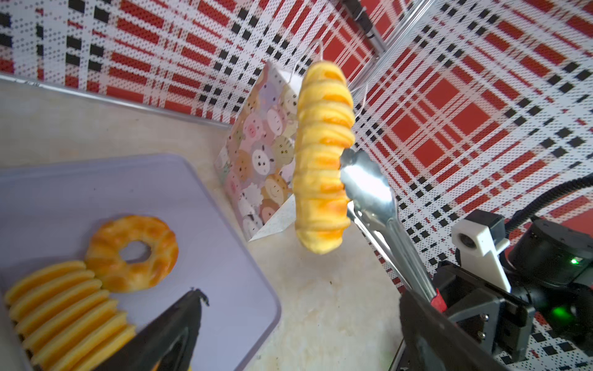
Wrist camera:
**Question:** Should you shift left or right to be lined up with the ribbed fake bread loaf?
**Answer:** Right.

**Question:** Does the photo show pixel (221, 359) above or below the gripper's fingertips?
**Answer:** Below.

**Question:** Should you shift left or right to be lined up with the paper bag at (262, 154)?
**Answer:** Left.

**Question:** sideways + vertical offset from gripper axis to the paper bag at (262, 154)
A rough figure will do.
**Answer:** Left 7 cm, down 4 cm.

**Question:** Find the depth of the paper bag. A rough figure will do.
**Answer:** 39 cm.

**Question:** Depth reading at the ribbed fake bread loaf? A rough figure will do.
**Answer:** 15 cm.

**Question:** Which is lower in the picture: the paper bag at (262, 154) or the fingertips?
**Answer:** The fingertips.

